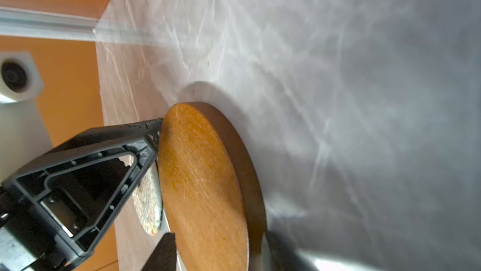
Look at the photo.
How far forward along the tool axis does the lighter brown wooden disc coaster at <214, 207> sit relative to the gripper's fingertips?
The lighter brown wooden disc coaster at <214, 207>: 0.7 in.

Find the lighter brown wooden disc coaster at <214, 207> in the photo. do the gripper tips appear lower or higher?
In the photo, the gripper tips appear lower than the lighter brown wooden disc coaster at <214, 207>.

